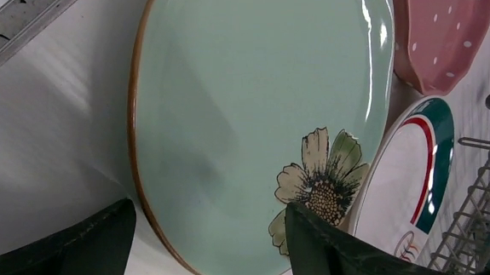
The mint plate near (251, 106), as compared with the metal rail near (13, 21), is found further to the right in the image.
the on-screen vertical direction for getting the mint plate near (251, 106) to the pink plate near (443, 21) is up
Horizontal move in the image needed to bring the pink plate near (443, 21) to the metal rail near (13, 21): left.
the pink plate near (443, 21) is the destination; in depth from the camera, the metal rail near (13, 21) goes farther
With the mint plate near (251, 106) as reference, camera depth of the metal rail near (13, 21): closer.
the on-screen vertical direction for getting the metal rail near (13, 21) to the mint plate near (251, 106) is down
